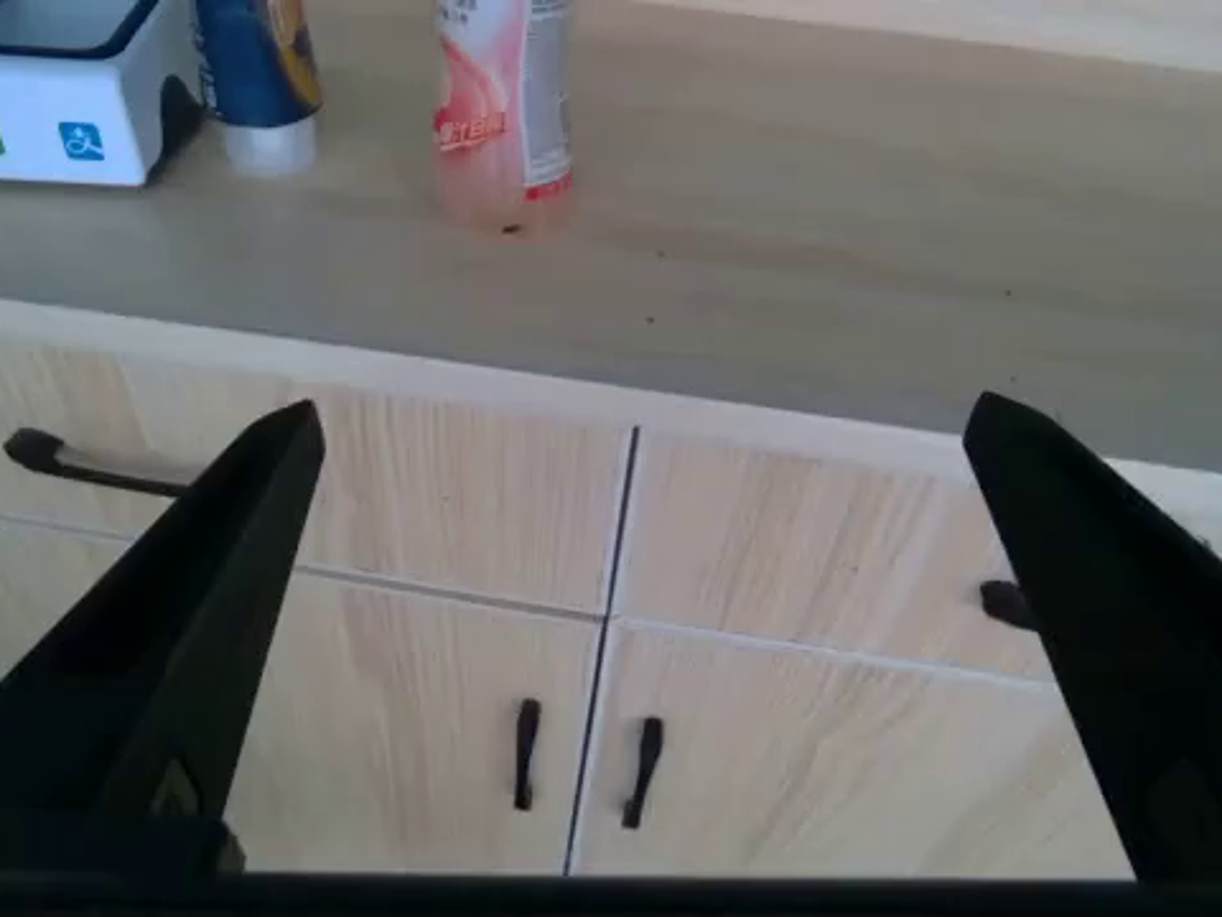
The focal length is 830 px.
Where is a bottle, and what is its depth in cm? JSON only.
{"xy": [510, 182], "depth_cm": 36.9}
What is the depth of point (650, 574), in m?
0.409
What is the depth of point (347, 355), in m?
0.325
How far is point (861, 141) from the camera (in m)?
0.506
